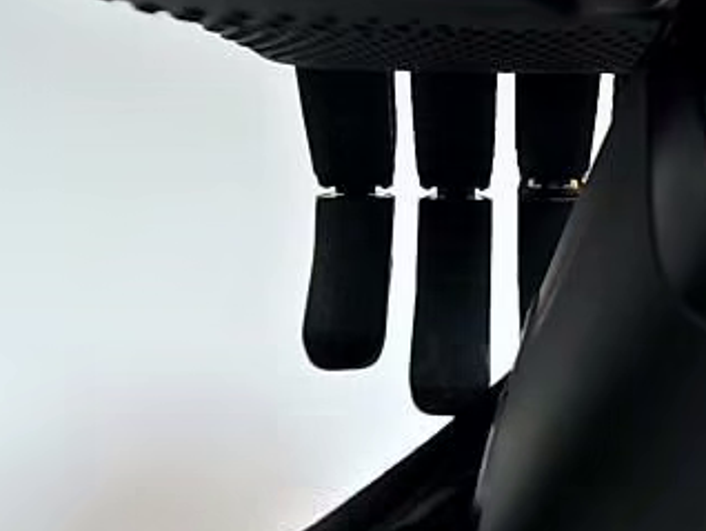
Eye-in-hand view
distance from camera to the spot at pixel (x=411, y=29): 75 mm.
the spot at pixel (x=451, y=23) vs the spot at pixel (x=180, y=287) nearer camera: The spot at pixel (x=451, y=23).
distance from the spot at pixel (x=371, y=327) to the spot at pixel (x=180, y=287): 289 mm.
